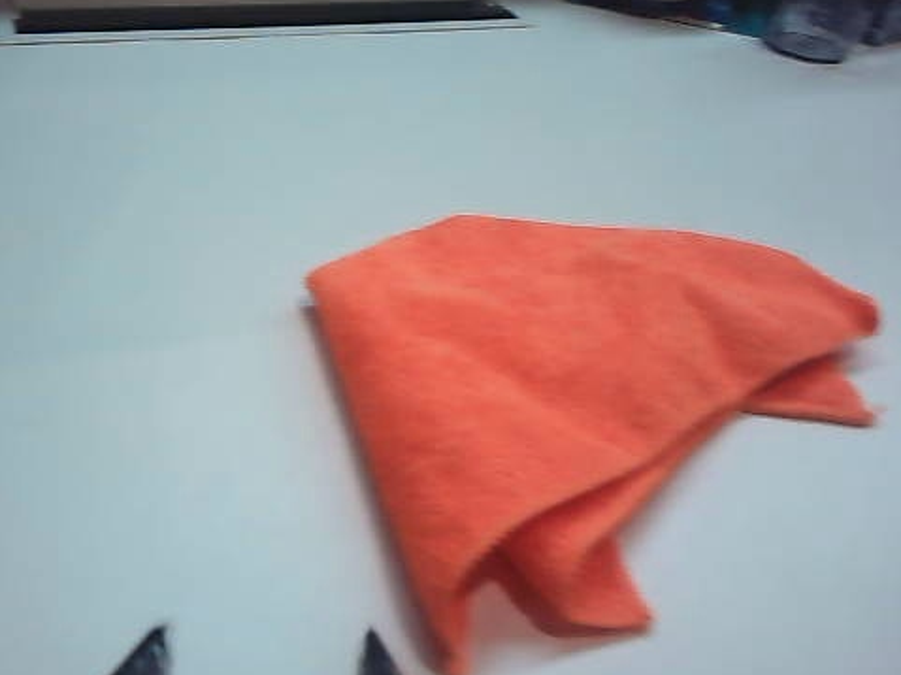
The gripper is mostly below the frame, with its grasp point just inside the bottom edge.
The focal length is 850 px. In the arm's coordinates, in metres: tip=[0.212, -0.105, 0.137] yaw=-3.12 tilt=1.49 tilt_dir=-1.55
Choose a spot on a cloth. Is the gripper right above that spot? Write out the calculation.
Cloth: pixel (575, 387)
Spot straight below the gripper: below the picture
Error right in the picture ≈ 0.089 m
Error up in the picture ≈ 0.170 m
Picture right, in the arm's axes = (cos(yaw), sin(yaw)) = (cos(-3.12), sin(-3.12)) = (-1.000, -0.022)
Picture up, in the arm's axes = (-sin(yaw), cos(yaw)) = (0.022, -1.000)
Move = error right * picture right + error up * picture up = 0.089 * (-1.000, -0.022) + 0.170 * (0.022, -1.000) = (-0.085, -0.172) m
Target = tip + move = (0.212, -0.105) + (-0.085, -0.172) = (0.127, -0.277) m
Distance to move = sqrt((-0.085)^2 + (-0.172)^2) = 0.192 m
Lined up (within 0.02 m)? 0.192 >= 0.02, so no
